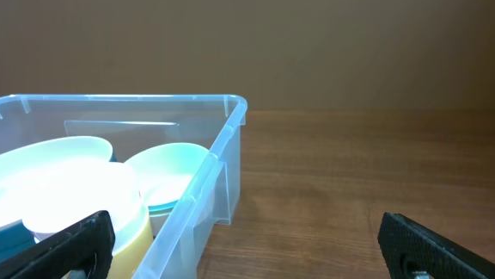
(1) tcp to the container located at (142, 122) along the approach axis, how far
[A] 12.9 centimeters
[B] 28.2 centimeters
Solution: [B] 28.2 centimeters
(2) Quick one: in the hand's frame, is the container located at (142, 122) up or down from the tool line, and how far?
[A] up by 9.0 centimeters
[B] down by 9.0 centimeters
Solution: [B] down by 9.0 centimeters
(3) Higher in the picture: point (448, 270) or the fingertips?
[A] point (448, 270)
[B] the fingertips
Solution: [B] the fingertips
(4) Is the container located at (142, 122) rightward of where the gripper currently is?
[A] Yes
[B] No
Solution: [B] No
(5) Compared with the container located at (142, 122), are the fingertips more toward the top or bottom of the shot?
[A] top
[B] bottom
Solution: [B] bottom
